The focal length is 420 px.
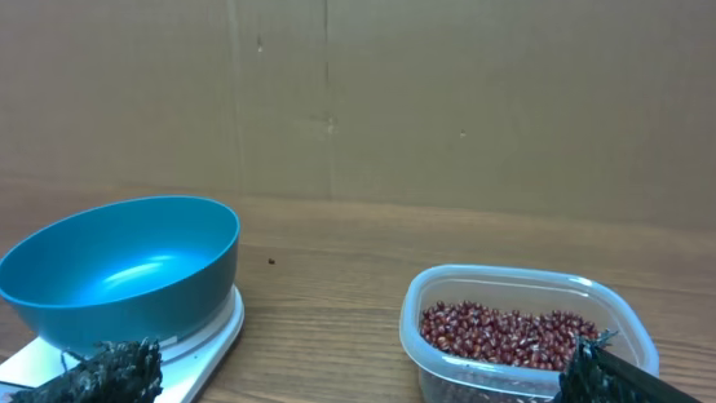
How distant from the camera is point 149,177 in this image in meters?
0.712

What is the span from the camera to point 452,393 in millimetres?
260

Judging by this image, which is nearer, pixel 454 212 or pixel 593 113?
pixel 593 113

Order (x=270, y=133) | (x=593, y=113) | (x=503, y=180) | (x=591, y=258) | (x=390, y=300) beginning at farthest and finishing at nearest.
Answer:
(x=270, y=133) > (x=503, y=180) > (x=593, y=113) > (x=591, y=258) > (x=390, y=300)

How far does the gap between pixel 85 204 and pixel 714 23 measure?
34.15 inches

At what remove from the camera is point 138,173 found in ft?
2.339

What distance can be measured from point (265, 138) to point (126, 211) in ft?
0.927

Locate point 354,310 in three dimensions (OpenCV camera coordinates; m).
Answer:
(-0.003, 0.106, 0.403)

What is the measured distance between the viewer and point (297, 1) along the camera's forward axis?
1.836 ft

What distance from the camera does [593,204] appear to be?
574 millimetres

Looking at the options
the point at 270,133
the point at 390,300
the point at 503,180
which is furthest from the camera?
the point at 270,133

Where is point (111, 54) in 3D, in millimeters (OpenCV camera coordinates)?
(-372, -222, 642)

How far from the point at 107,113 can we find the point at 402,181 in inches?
19.10

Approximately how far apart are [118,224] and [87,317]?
154 mm

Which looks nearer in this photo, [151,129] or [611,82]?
[611,82]

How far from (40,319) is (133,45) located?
500 millimetres

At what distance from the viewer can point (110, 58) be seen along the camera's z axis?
646 mm

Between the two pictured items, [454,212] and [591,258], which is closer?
[591,258]

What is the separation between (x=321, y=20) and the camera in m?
0.562

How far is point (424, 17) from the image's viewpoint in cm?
53.4

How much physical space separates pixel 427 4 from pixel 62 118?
0.612m

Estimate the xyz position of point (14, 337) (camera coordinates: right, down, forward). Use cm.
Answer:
(-30.6, 12.2, 37.5)

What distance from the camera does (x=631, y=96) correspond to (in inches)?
20.26
